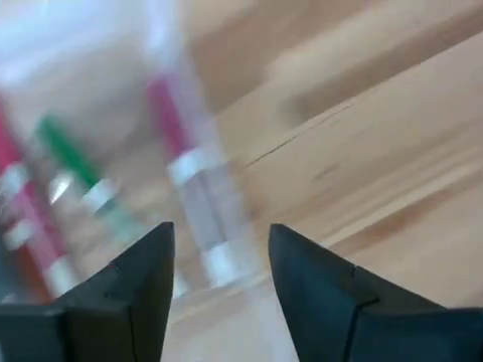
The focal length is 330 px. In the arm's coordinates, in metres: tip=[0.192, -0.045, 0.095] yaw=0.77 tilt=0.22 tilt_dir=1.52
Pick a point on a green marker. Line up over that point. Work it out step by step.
Green marker: pixel (100, 197)
Going straight down, the gripper lands at: (189, 184)
Gap right in the image ~ -0.055 m
Gap up in the image ~ -0.007 m
Image right, in the arm's axes = (cos(yaw), sin(yaw)) = (cos(0.77), sin(0.77)) = (0.718, 0.696)
Image up, in the arm's axes = (-sin(yaw), cos(yaw)) = (-0.696, 0.718)
Move = gap right * image right + gap up * image up = -0.055 * (0.718, 0.696) + (-0.007) * (-0.696, 0.718) = (-0.035, -0.043) m
Goal = tip + move = (0.192, -0.045) + (-0.035, -0.043) = (0.157, -0.088) m
Distance to move = sqrt((-0.035)**2 + (-0.043)**2) = 0.055 m
Lined up before the move (within 0.02 m)? 0.055 >= 0.02, so no
